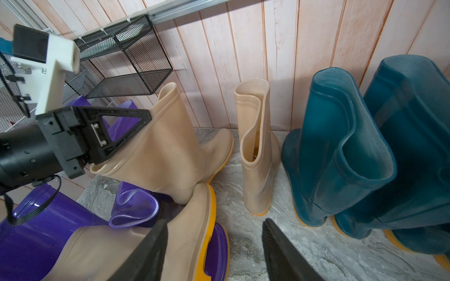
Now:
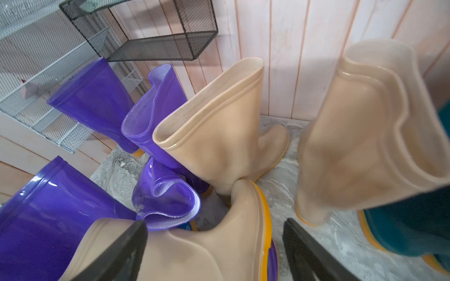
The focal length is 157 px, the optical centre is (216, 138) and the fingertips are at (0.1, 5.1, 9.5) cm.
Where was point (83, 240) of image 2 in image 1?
[66, 245]
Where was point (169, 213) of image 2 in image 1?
[133, 215]
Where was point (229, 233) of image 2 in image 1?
[176, 226]
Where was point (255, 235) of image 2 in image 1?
[199, 227]
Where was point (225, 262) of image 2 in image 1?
[170, 246]
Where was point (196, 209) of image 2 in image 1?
[155, 211]
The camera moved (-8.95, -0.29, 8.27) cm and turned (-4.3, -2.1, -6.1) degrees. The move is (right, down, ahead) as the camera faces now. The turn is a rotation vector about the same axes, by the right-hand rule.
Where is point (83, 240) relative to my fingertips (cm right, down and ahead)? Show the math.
In image 1: (66, 245)
Lens distortion: small
Without the rotation = (66, 245) rotated by (4.3, 2.1, 6.1) degrees = (73, 211)
Shift in y = 211 − 240 = -29 px
Pixels from centre = 211 − 138 = 73 px
Depth = (focal length × move down − pixels from centre × move ahead) / shift = (157 × (-0.29) − 73 × 8.27) / (-29) = (-45.53 − 603.71) / (-29) = -649.24 / (-29) = 22.4 cm
Right of the camera ≈ -18.8 cm
Down from the camera ≈ 13.6 cm
Offset = (right, down, depth) − fingertips = (-18.8, 13.6, 22.4) − (0.1, 5.1, 9.5) = (-18.9, 8.5, 12.9) cm
Between the fingers? no
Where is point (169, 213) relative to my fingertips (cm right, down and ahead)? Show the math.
In image 1: (133, 215)
Lens distortion: small
Without the rotation = (133, 215) rotated by (4.3, 2.1, 6.1) degrees = (136, 191)
Shift in x = 136 − 169 = -33 px
Pixels from centre = 136 − 216 = -80 px
Depth = (focal length × move right − pixels from centre × move ahead) / shift = (157 × (-8.95) − (-80) × 8.27) / (-33) = (-1405.15 − (-661.6)) / (-33) = -743.55 / (-33) = 22.5 cm
Right of the camera ≈ -6.6 cm
Down from the camera ≈ 10.0 cm
Offset = (right, down, depth) − fingertips = (-6.6, 10.0, 22.5) − (0.1, 5.1, 9.5) = (-6.7, 4.9, 13.0) cm
Between the fingers? no
